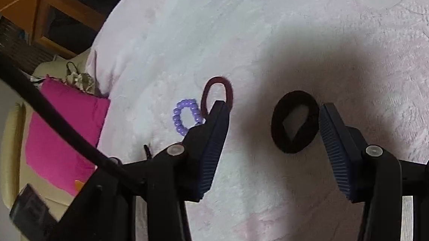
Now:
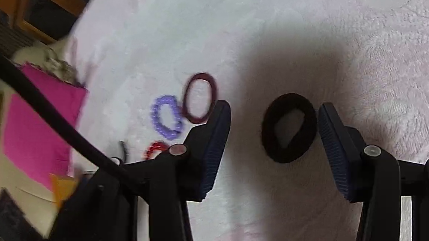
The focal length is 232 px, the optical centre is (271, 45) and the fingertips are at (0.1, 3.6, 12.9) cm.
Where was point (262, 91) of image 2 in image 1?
[272, 90]
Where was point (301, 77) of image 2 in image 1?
[306, 75]
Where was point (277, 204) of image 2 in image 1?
[288, 191]
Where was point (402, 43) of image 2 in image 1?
[396, 39]
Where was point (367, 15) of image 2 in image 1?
[364, 14]
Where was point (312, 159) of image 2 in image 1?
[317, 149]
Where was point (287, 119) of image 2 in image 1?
[294, 114]
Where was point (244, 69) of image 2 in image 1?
[256, 72]
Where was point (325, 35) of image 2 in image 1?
[327, 36]
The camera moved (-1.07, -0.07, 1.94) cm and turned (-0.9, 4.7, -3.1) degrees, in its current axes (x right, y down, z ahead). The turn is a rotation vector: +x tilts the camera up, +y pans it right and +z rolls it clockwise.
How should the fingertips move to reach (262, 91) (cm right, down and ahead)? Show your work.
Same point in image 1: (272, 90)
Lens distortion: small
Without the rotation = (272, 90) rotated by (0.9, -4.7, 3.1) degrees = (251, 86)
Shift in x = 251 - 262 = -11 px
Pixels from centre = 251 - 271 = -20 px
Depth = (focal length * move right - pixels from centre * move ahead) / shift = (232 * (-1.07) - (-20) * 1.94) / (-11) = (-248.24 - (-38.8)) / (-11) = -209.44 / (-11) = 19.0 cm
Right of the camera = (x - centre x) * depth / focal length = (262 - 271) * 19.0 / 232 = -0.7 cm
Down from the camera = (y - centre y) * depth / focal length = (91 - 45) * 19.0 / 232 = 3.8 cm
From the fingertips = (right, down, depth) - fingertips = (-0.7, 3.8, 19.0) - (0.1, 3.6, 12.9) = (-0.8, 0.2, 6.1) cm
Is that point where the fingertips would close? no
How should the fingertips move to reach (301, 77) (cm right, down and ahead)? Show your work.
Same point in image 1: (306, 75)
Lens distortion: small
Without the rotation = (306, 75) rotated by (0.9, -4.7, 3.1) degrees = (285, 72)
Shift in x = 285 - 301 = -16 px
Pixels from centre = 285 - 271 = 14 px
Depth = (focal length * move right - pixels from centre * move ahead) / shift = (232 * (-1.07) - 14 * 1.94) / (-16) = (-248.24 - 27.16) / (-16) = -275.4 / (-16) = 17.2 cm
Right of the camera = (x - centre x) * depth / focal length = (301 - 271) * 17.2 / 232 = 2.2 cm
Down from the camera = (y - centre y) * depth / focal length = (77 - 45) * 17.2 / 232 = 2.4 cm
From the fingertips = (right, down, depth) - fingertips = (2.2, 2.4, 17.2) - (0.1, 3.6, 12.9) = (2.1, -1.2, 4.3) cm
Is that point where the fingertips would close? no
